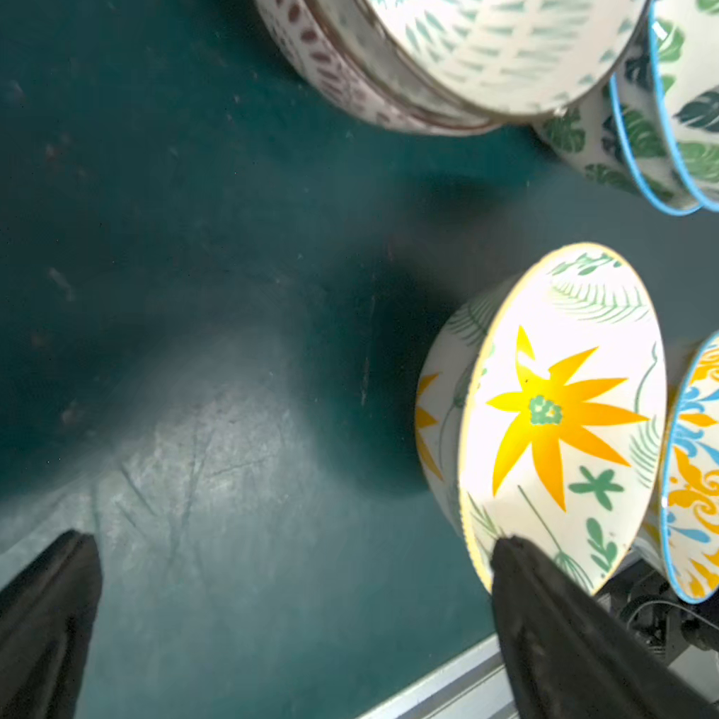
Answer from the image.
Input: What is the forward (approach-axis) distance from the jaw tips to the yellow-flower bowl located at (556,410) in centimetres? No need to be exact. Tell me briefly.
Output: Roughly 10cm.
Input: Estimate how far the yellow-flower bowl located at (556,410) sits to the left or right of the gripper tips. Give it in centimetres. No need to be exact. Tell me briefly.
Output: 11cm to the right.
